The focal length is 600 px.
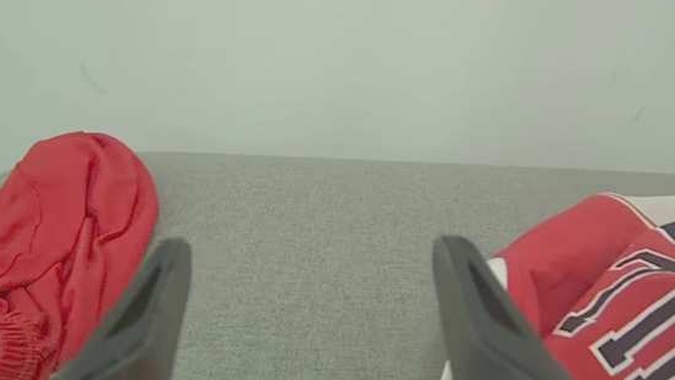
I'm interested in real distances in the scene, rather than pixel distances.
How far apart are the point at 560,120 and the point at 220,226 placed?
1.378ft

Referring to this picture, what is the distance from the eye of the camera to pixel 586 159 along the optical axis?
2.149 feet

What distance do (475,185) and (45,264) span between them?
11.57 inches

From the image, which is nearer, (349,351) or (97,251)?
(349,351)

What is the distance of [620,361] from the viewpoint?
0.205 metres

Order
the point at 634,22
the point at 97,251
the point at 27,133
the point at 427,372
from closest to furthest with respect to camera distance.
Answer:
the point at 427,372
the point at 97,251
the point at 634,22
the point at 27,133

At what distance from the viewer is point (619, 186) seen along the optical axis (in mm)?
449

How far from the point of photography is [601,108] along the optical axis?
63.4 cm

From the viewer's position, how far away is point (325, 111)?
0.645 meters

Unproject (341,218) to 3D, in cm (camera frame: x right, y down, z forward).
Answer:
(0.3, 1.9, 38.4)

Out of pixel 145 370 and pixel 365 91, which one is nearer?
pixel 145 370

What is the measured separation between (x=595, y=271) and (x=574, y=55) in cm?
41.4

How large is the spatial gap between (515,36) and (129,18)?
0.394 metres

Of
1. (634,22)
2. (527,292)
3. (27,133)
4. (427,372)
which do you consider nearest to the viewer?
(527,292)

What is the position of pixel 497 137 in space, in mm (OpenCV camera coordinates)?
(172, -55, 651)

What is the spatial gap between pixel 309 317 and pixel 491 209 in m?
0.169

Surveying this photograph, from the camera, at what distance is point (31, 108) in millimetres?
653

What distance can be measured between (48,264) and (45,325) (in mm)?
57

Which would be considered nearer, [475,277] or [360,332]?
[475,277]

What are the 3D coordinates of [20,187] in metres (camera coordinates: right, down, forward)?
(-0.203, -0.002, 0.365)

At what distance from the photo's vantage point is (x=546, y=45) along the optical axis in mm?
612

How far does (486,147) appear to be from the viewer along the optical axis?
2.145 ft

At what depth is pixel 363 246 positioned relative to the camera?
1.155 ft
